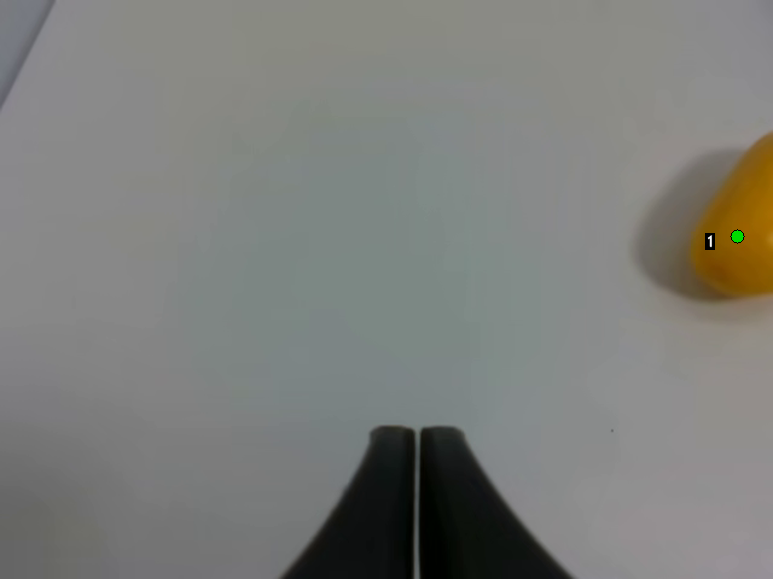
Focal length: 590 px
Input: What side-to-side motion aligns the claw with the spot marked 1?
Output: 193 mm to the right.
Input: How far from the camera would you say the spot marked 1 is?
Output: The depth is 333 mm.
